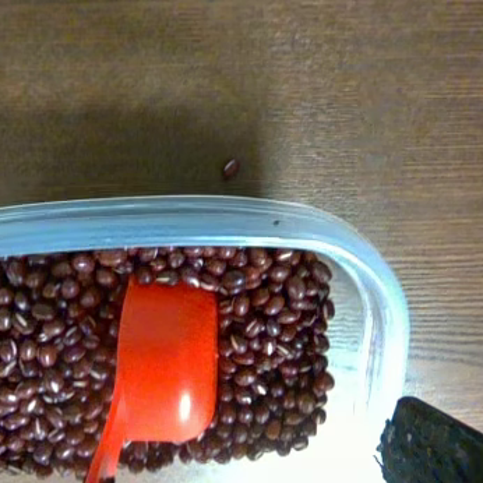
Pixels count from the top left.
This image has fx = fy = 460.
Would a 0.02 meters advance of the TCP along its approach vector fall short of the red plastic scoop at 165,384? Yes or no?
Yes.
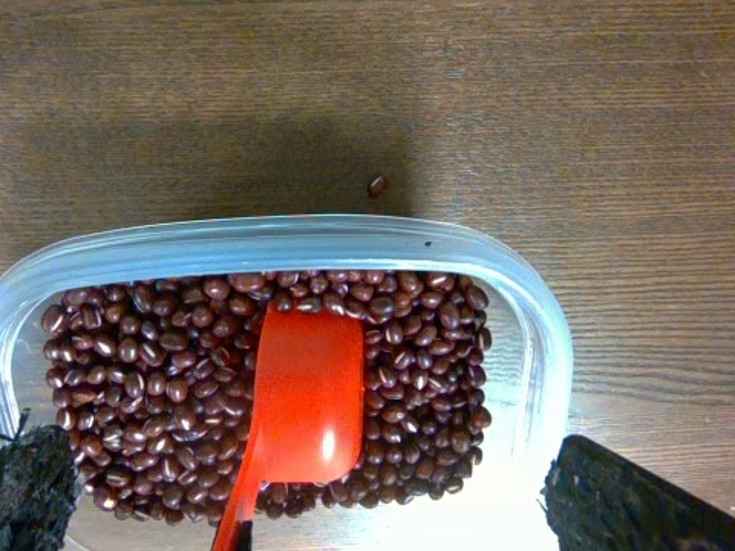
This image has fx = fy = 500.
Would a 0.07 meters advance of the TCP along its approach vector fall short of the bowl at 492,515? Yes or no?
Yes.
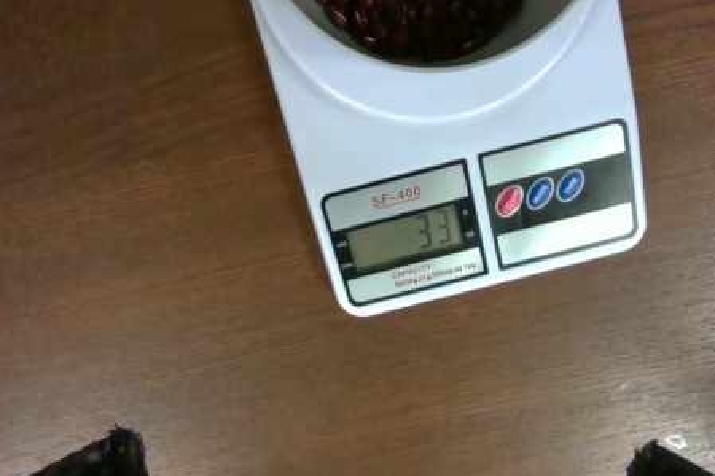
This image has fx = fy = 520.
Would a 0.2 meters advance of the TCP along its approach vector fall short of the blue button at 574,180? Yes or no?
No.
